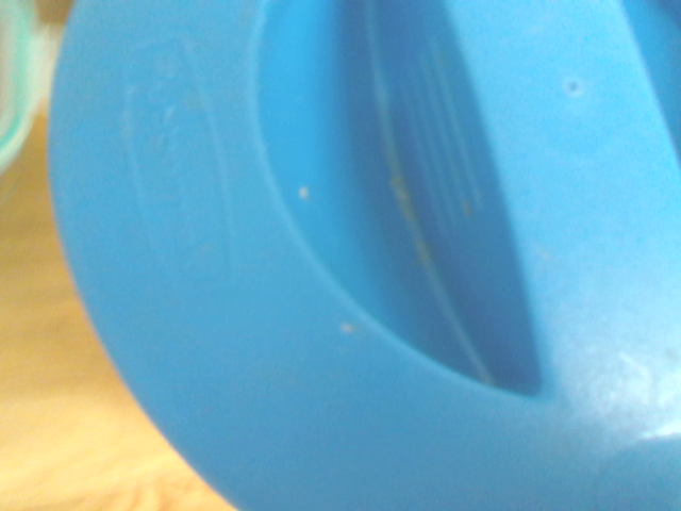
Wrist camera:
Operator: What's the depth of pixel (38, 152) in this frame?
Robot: 38.7 centimetres from the camera.
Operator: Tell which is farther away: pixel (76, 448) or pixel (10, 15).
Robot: My answer is pixel (10, 15).
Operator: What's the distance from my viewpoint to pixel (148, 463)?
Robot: That's 33.0 centimetres.
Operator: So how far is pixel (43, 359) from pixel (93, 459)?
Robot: Straight line: 5.9 centimetres.
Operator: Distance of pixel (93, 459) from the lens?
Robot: 32.6 centimetres, roughly.
